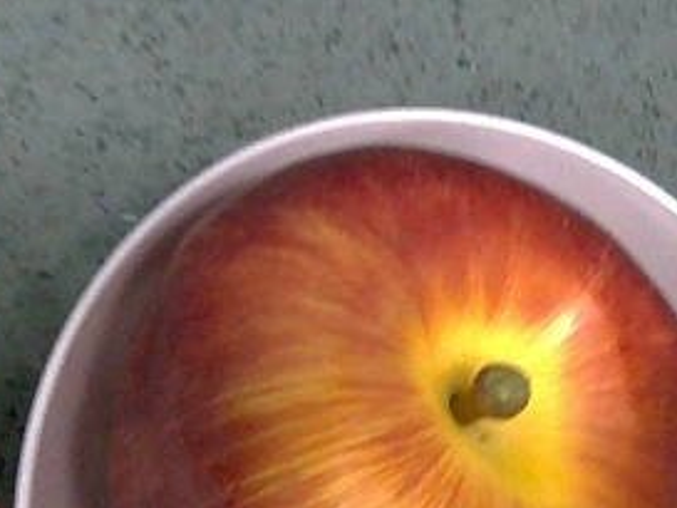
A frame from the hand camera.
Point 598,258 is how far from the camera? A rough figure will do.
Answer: 12 cm
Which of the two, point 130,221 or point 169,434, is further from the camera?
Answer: point 130,221
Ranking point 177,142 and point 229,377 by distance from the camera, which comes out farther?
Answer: point 177,142
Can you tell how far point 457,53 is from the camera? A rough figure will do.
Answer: 22 cm
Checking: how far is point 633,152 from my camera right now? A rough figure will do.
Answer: 22 cm
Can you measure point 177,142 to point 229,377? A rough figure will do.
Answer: 10 cm
